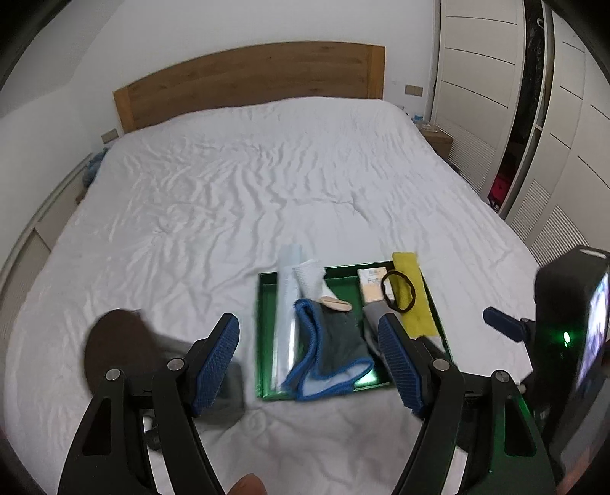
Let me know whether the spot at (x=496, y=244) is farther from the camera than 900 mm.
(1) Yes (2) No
(2) No
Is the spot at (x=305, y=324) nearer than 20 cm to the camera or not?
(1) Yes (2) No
(2) No
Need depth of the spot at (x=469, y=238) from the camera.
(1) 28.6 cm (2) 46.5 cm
(2) 46.5 cm
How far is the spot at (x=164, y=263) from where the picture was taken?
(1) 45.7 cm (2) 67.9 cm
(1) 45.7 cm
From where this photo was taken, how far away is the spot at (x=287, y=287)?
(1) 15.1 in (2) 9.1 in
(1) 15.1 in
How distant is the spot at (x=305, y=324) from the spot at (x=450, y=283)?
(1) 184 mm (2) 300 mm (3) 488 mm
(2) 300 mm
